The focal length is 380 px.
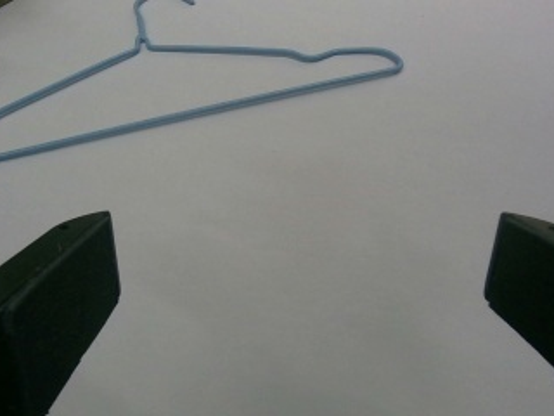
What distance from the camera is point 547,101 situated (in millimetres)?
264

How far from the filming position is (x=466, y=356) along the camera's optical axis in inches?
6.87

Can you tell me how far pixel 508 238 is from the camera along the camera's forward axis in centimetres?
8.8

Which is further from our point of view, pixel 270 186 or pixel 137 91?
pixel 137 91

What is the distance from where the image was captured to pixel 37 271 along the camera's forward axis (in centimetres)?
6.4

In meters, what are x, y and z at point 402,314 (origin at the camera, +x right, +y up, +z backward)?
(0.062, -0.052, -0.187)

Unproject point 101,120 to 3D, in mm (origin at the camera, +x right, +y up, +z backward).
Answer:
(-134, 67, -281)

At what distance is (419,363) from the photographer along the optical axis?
0.174m

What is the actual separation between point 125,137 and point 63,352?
22.6 centimetres

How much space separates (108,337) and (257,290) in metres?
0.079

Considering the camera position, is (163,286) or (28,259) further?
(163,286)

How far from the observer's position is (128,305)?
0.197 meters

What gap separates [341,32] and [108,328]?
0.290m

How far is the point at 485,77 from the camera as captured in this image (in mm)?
281

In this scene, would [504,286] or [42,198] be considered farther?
[42,198]

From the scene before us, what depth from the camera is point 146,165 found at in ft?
0.826

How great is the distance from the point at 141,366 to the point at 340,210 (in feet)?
0.441
